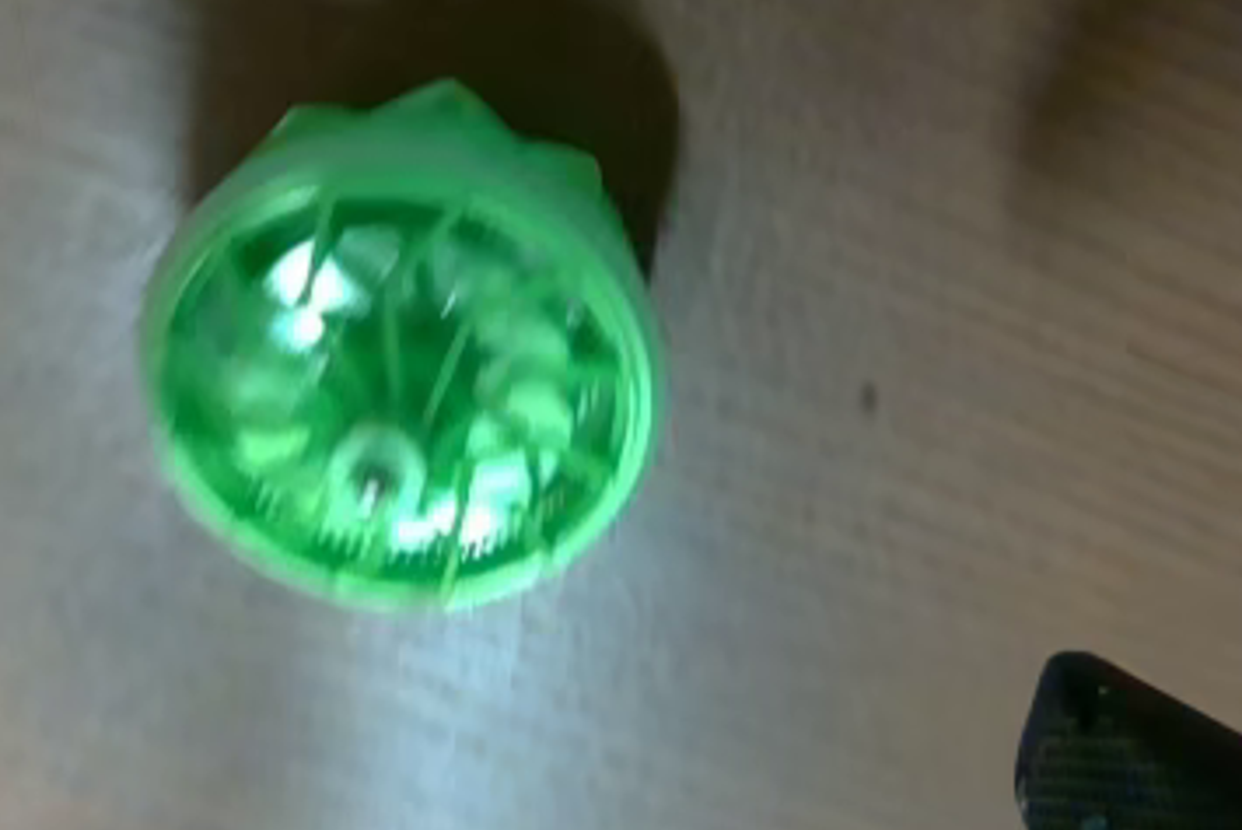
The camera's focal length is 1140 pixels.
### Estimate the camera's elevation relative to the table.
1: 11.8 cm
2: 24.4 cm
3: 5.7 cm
1

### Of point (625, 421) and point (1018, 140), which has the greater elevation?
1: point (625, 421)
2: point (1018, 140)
1

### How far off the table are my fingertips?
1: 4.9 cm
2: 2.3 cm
1

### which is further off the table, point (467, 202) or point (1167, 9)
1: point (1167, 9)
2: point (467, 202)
2

